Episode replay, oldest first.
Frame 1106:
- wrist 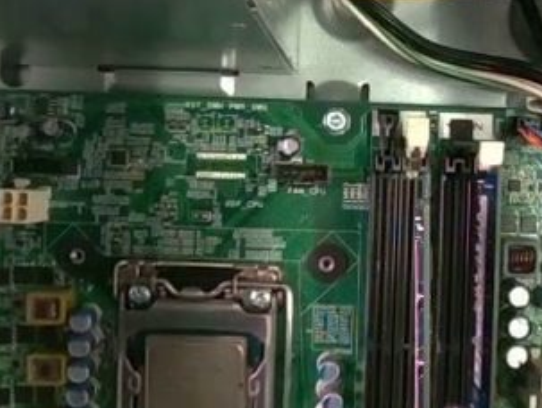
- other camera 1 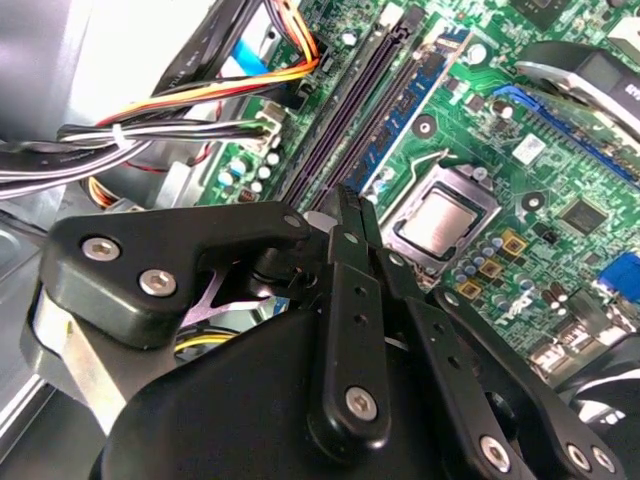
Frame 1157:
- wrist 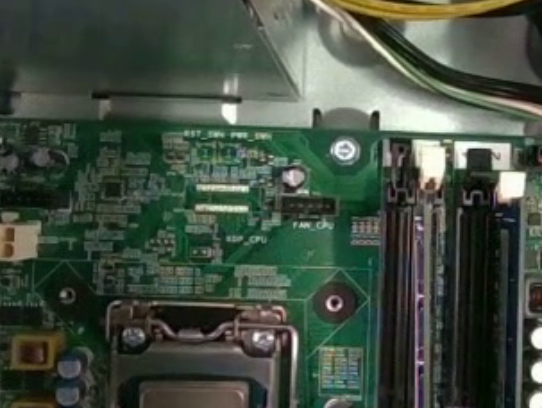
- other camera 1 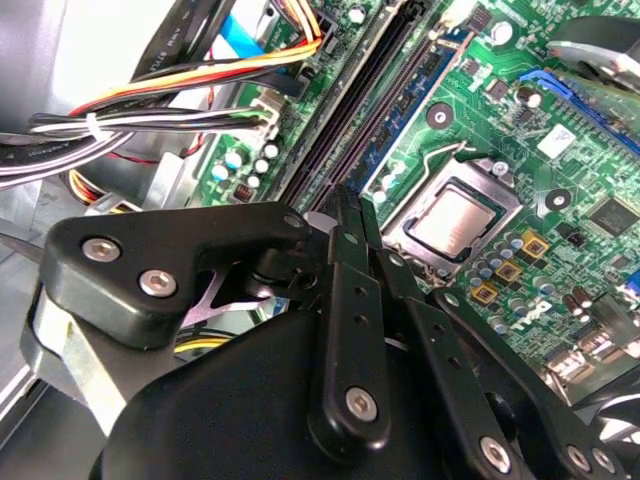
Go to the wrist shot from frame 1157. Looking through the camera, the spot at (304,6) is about 8 inches away.
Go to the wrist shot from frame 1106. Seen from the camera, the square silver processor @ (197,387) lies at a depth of 9 inches.
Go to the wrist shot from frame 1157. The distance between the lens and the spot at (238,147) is 8 inches.
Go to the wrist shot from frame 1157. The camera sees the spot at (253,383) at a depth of 8 inches.
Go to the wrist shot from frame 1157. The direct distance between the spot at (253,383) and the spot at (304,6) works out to 4 inches.
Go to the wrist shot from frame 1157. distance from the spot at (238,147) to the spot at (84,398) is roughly 3 inches
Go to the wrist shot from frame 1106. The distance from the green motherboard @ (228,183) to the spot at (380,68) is 2 inches.
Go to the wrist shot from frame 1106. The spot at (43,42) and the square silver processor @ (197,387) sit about 4 inches from each other.
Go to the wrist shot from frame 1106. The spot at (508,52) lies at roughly 8 inches from the camera.
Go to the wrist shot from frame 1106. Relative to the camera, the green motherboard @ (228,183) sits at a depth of 9 inches.
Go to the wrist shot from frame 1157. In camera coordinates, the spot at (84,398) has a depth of 8 inches.
